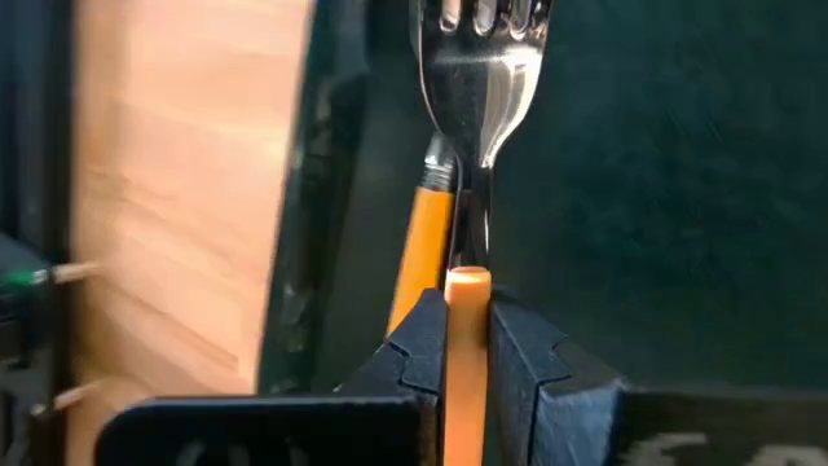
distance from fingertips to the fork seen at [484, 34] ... 67 millimeters
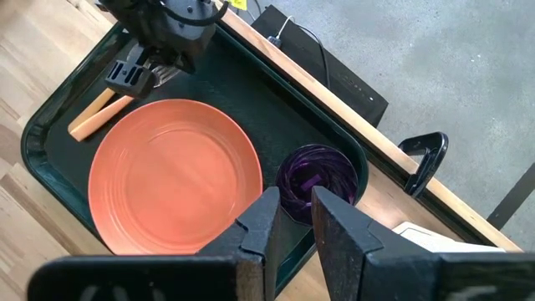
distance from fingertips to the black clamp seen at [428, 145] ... 359 millimeters
